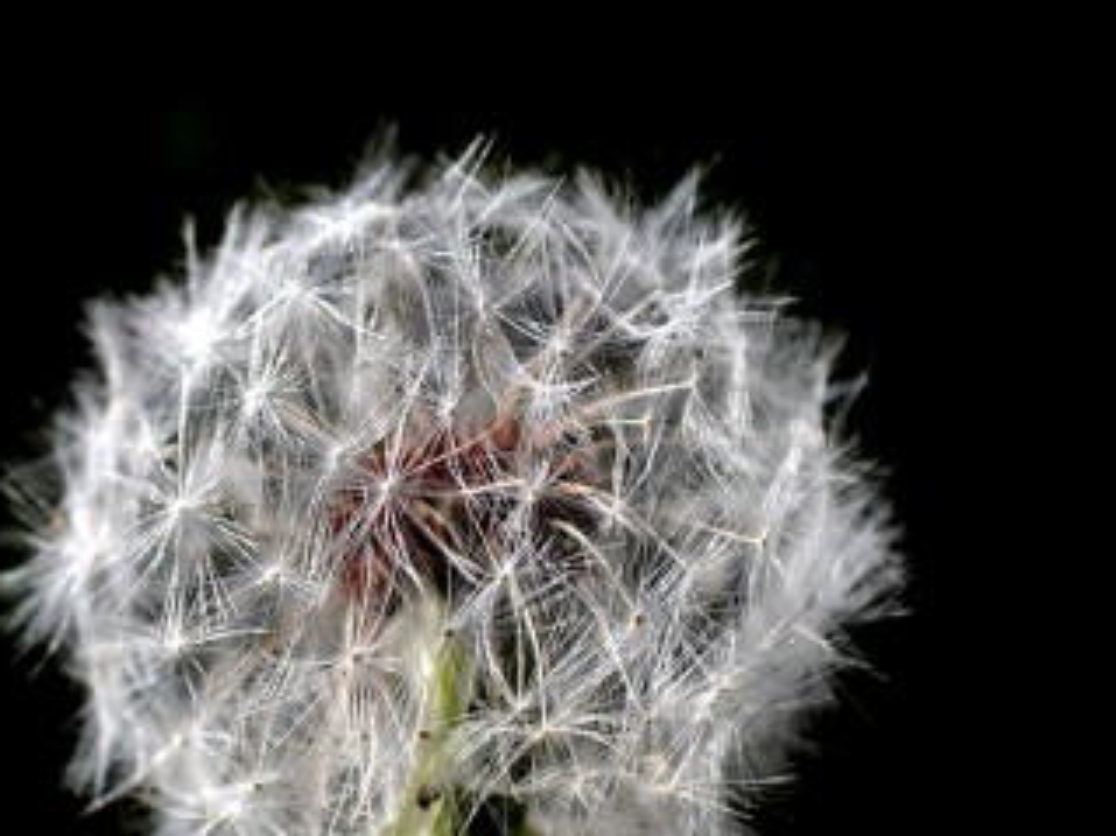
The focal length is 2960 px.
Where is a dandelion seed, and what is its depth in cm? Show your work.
Pixel: (449, 550)
Opposite edges: (22, 634), (841, 445)
Size in pixels = sqrt((841 - 22)**2 + (634 - 445)**2) = 841 px
Real size ~ 4.2 cm
Depth = focal length * real size / size in pixels = 2960 * 4.2 / 841 = 14.8 cm
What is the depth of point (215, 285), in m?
0.155
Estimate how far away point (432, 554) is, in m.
0.143
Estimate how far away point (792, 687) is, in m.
0.148
